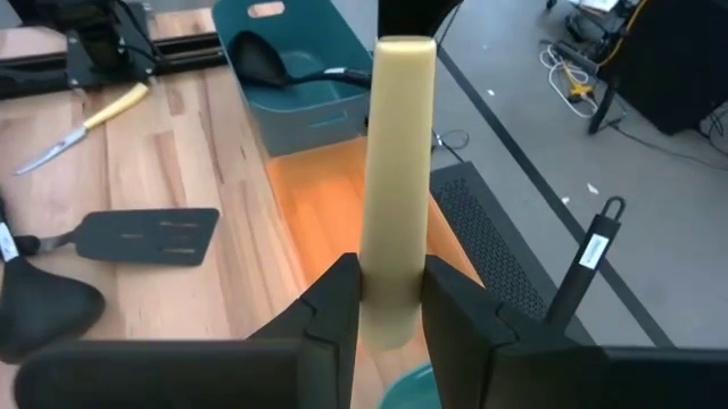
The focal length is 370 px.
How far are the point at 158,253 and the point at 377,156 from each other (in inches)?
17.72

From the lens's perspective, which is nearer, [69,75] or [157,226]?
[157,226]

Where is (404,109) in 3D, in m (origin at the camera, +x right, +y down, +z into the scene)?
(0.010, -0.022, 0.082)

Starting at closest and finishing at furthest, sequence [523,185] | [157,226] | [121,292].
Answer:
[121,292] → [157,226] → [523,185]

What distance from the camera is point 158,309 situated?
42.5cm

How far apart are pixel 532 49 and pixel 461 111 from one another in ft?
2.672

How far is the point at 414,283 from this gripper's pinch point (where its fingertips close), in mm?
13

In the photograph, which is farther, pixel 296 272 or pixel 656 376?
pixel 296 272

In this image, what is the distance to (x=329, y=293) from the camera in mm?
77

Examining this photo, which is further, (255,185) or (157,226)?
(255,185)

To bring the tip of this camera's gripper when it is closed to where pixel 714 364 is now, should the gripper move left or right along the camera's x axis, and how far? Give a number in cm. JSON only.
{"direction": "right", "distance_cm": 2.2}

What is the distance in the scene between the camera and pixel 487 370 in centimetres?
6.1

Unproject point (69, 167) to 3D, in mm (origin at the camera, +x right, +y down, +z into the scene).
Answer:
(-408, -56, 512)

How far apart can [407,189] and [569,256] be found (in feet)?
5.455

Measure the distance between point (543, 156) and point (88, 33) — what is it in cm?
179.8

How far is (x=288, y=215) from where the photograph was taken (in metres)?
0.508

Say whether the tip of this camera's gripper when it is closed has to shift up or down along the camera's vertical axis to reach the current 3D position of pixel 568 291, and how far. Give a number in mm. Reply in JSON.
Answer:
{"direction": "down", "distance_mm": 53}

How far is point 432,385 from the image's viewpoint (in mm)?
322

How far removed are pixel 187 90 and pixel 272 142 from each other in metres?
0.218

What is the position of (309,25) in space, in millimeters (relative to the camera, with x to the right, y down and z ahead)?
(-88, -316, 637)

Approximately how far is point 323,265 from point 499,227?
1.364 ft

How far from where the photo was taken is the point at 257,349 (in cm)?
3.5

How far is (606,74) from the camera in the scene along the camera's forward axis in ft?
6.785

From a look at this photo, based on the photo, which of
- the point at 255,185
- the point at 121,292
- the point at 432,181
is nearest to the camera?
the point at 121,292

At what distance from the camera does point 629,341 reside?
4.400ft

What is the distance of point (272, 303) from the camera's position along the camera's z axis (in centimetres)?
44.3

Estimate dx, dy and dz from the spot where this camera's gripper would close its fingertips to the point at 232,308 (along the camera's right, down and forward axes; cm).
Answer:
(-16.2, 10.1, 32.6)
